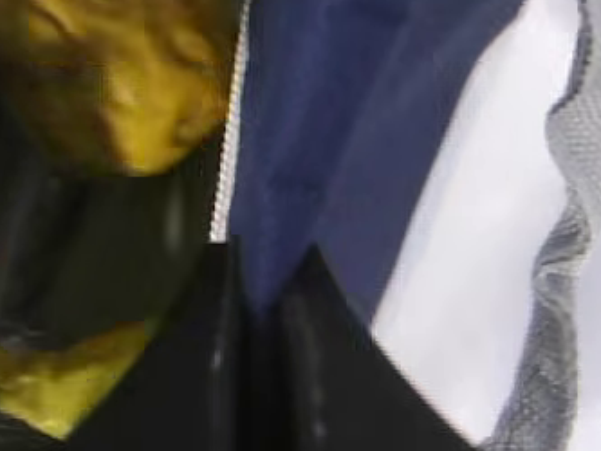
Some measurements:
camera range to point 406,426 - 8 centimetres
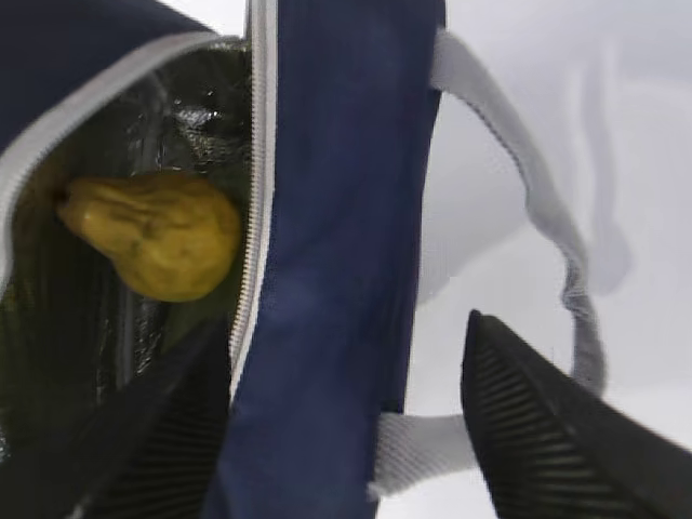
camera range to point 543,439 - 8 centimetres
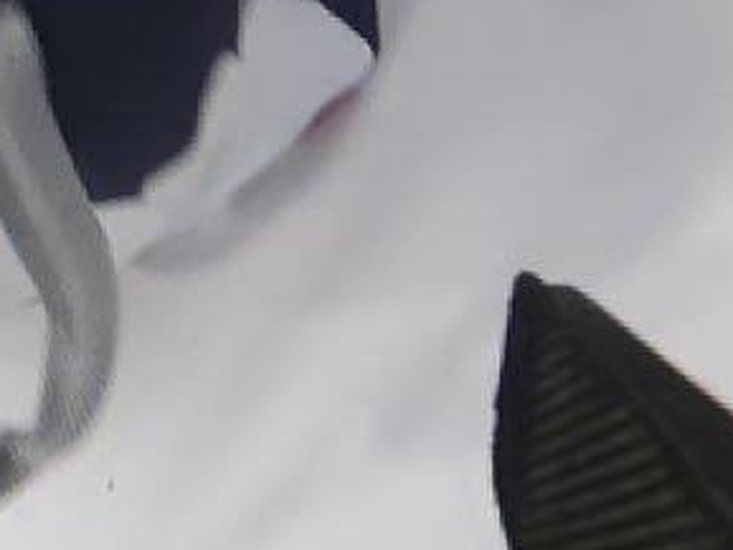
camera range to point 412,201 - 39 centimetres
